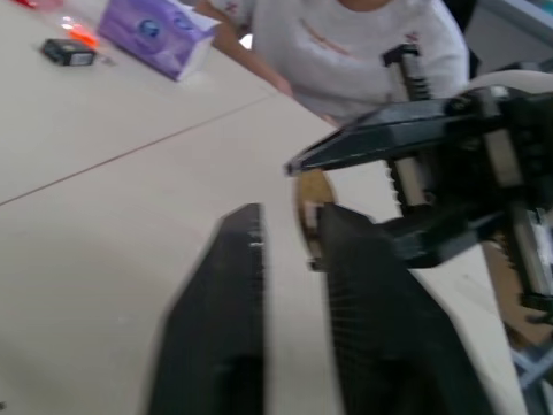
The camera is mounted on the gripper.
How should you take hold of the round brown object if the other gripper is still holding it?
Close your jaws gently on its free part, and only pull once the other gripper has let go.

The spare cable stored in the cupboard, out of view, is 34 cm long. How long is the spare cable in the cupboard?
34 cm

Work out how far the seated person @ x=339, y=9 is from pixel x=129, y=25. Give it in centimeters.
51.1 cm

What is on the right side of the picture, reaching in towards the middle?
Another black robot gripper

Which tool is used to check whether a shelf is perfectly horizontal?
A spirit level

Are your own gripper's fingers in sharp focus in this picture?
No, they're blurry

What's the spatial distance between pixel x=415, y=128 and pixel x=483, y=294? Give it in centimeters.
44.8 cm

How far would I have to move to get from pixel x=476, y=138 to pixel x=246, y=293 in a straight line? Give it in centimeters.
12.6 cm

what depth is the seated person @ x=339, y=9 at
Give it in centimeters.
89.1 cm

